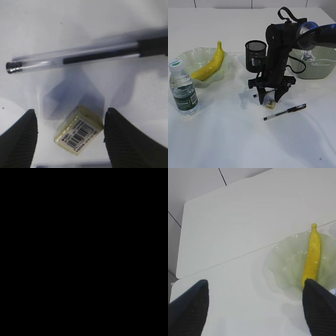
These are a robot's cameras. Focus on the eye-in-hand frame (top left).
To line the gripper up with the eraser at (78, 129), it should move 0.6cm right and 0.9cm down.
